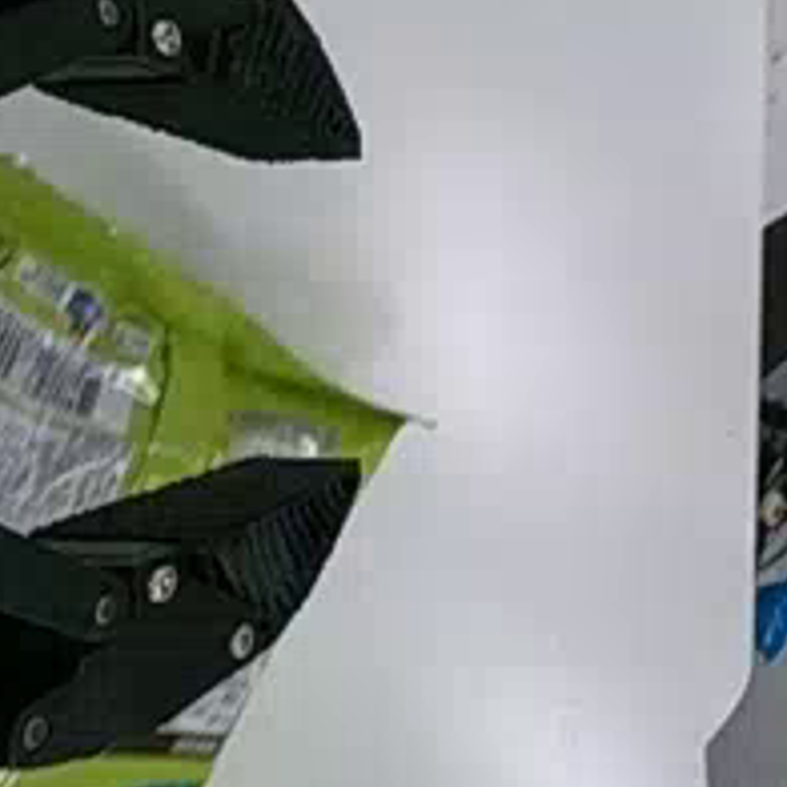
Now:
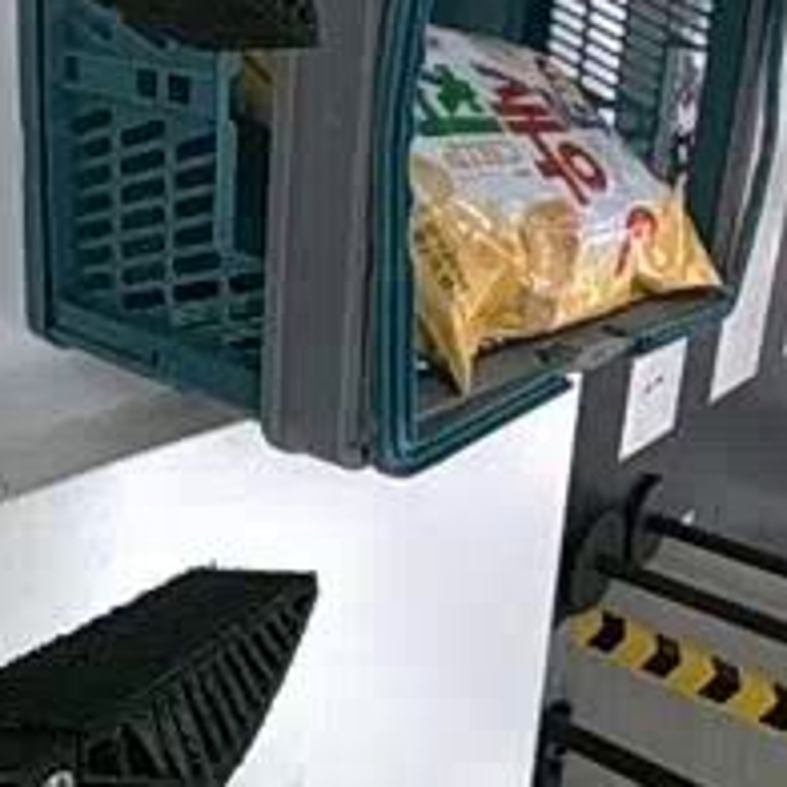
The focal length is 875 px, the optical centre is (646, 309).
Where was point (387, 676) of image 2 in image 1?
[515, 197]
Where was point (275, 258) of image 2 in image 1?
out of view
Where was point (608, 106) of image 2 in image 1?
out of view
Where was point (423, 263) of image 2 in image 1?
out of view
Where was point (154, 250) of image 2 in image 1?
out of view
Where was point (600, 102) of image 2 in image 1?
out of view
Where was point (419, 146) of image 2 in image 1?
out of view
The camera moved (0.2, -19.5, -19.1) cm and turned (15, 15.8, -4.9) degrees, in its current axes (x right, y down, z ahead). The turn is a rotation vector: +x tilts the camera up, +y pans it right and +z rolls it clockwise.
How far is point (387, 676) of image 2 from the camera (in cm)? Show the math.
Same point in image 1: (515, 197)
Lens distortion: small
Without the rotation = (515, 197) rotated by (-15, -15.8, 4.9) degrees = (251, 406)
Disparity in y = 406 − 676 = -270 px
Pixels from centre = 406 − 309 = 97 px
Depth = (focal length × move down − pixels from centre × move ahead) / disparity = (875 × (-19.5) − 97 × (-19.1)) / (-270) = (-17062.5 − (-1852.7)) / (-270) = -15209.8 / (-270) = 56.3 cm
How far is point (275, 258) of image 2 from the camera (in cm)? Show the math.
Same point in image 1: out of view, so can't triangulate
Depth by eye ≈ 24.2 cm
